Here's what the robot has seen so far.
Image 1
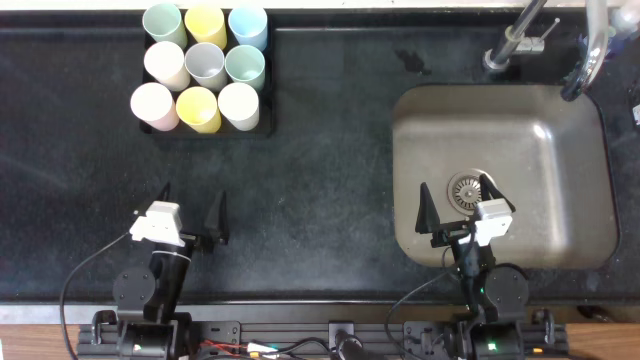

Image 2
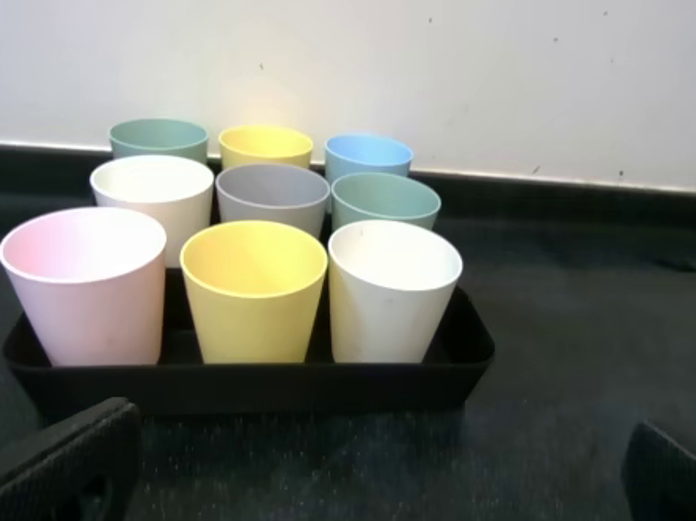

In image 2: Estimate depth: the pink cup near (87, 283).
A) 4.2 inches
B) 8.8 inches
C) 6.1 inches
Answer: B)
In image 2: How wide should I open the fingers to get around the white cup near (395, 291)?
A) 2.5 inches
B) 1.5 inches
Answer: A)
